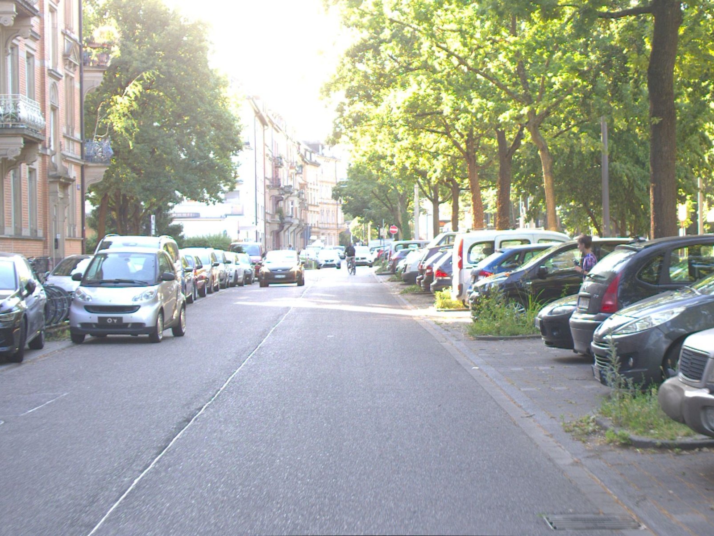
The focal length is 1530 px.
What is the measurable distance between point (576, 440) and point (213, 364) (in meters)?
8.89

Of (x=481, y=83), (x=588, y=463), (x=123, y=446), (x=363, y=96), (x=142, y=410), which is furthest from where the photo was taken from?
(x=363, y=96)

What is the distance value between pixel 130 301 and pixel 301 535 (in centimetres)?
1709

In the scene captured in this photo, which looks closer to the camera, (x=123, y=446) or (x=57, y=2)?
(x=123, y=446)

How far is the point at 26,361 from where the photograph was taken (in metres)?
20.8

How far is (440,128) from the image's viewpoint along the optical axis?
176 ft

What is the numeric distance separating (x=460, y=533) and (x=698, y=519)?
1.34 meters

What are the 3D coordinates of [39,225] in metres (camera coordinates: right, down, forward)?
(-9.85, -1.31, 47.59)

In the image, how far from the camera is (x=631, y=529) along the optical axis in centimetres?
832

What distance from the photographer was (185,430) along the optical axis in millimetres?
12739

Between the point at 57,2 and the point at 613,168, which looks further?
the point at 613,168

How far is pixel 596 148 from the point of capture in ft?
192

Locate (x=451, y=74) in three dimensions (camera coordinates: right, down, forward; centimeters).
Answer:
(296, -601, 4785)

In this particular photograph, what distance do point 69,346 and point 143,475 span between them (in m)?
14.0

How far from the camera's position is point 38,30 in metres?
44.4

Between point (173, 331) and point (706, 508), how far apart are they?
17030mm

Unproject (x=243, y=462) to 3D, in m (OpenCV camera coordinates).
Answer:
(-0.80, 1.37, 10.88)

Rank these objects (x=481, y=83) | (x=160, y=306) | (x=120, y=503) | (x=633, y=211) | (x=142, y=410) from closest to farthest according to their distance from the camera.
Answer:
(x=120, y=503), (x=142, y=410), (x=160, y=306), (x=481, y=83), (x=633, y=211)

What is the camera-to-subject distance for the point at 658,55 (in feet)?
95.0

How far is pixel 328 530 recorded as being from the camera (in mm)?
8298

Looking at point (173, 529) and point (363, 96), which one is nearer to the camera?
point (173, 529)

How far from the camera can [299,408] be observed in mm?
14395

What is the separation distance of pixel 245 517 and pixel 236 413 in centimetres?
542
